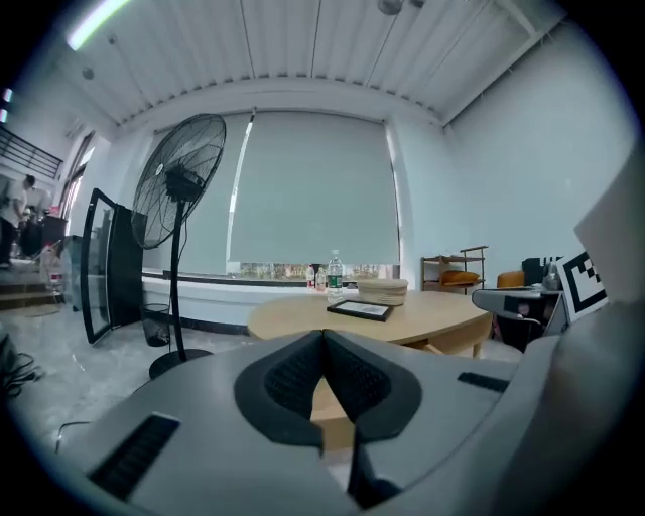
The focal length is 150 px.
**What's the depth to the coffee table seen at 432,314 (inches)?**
17.2 in

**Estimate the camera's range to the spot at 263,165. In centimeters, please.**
152.3 cm

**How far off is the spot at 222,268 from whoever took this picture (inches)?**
54.4 in

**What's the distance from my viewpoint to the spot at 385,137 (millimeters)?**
1804 mm

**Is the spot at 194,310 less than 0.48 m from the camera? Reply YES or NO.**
NO

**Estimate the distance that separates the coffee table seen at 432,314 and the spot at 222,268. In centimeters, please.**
168.6 cm

